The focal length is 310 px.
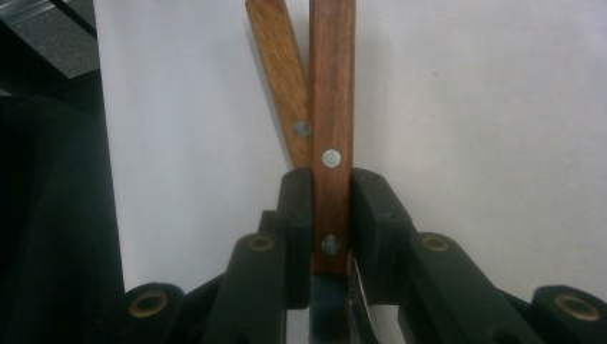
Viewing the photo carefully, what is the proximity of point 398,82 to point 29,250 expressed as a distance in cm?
21.6

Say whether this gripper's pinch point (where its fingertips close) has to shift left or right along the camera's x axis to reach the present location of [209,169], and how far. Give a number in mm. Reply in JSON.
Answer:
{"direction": "left", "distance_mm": 48}

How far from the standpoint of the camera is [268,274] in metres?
0.058

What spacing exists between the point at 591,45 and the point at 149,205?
18.5 cm

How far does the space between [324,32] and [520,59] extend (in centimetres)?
8.5

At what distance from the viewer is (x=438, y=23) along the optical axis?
0.423 ft

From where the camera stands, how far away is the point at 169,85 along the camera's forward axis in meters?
0.143

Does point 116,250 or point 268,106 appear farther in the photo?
point 116,250

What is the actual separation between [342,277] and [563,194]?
86mm

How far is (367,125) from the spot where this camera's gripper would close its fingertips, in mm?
32

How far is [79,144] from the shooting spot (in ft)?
0.688

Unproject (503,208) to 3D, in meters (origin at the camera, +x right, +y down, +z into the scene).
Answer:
(0.071, 0.013, 0.109)

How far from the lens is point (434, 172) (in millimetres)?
116

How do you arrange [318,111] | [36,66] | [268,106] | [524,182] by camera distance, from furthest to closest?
1. [36,66]
2. [268,106]
3. [524,182]
4. [318,111]

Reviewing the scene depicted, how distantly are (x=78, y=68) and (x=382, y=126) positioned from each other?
1.162 m

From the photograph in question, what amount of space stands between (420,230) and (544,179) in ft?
0.154

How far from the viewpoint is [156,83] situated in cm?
14.4

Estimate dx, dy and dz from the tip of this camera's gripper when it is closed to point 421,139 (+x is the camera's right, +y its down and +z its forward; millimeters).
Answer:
(37, -19, 7)

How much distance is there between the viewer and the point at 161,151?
136 millimetres

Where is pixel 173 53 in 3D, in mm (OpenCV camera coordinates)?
(-61, -56, 147)

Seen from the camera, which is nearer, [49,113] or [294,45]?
[294,45]

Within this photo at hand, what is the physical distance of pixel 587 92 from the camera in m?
0.113

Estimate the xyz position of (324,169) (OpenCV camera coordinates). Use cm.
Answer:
(0.6, -0.1, 8.4)

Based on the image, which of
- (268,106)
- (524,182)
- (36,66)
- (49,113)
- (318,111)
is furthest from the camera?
(36,66)

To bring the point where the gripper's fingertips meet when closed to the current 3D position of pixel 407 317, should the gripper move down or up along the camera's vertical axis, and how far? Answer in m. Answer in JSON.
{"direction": "down", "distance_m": 0.024}

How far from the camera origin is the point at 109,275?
170 mm
